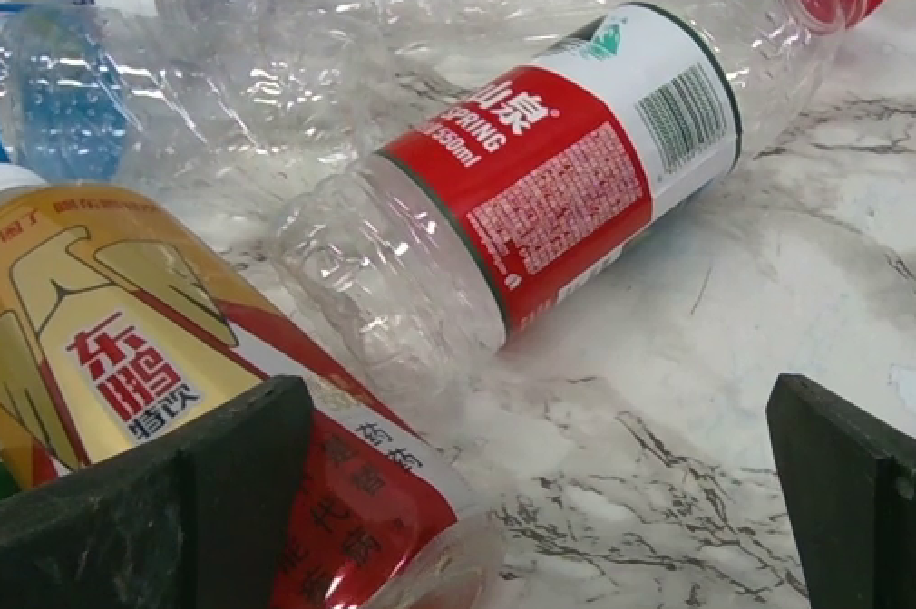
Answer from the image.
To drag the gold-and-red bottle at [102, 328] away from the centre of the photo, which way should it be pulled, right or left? Left.
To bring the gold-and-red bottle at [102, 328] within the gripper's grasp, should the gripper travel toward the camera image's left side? Yes.
